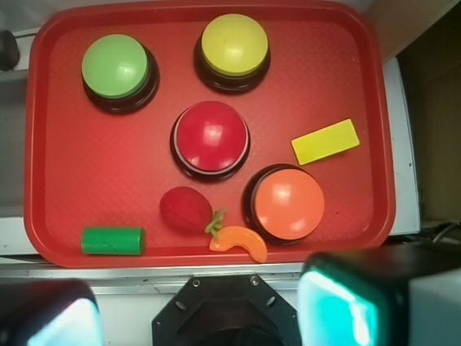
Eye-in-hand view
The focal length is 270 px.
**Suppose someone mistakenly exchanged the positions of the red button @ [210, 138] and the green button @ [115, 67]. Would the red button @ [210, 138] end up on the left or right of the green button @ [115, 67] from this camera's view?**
left

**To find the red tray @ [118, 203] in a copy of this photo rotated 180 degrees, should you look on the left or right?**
right

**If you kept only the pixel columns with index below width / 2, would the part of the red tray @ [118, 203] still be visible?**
yes

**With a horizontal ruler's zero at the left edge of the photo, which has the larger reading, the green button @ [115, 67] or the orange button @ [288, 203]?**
the orange button

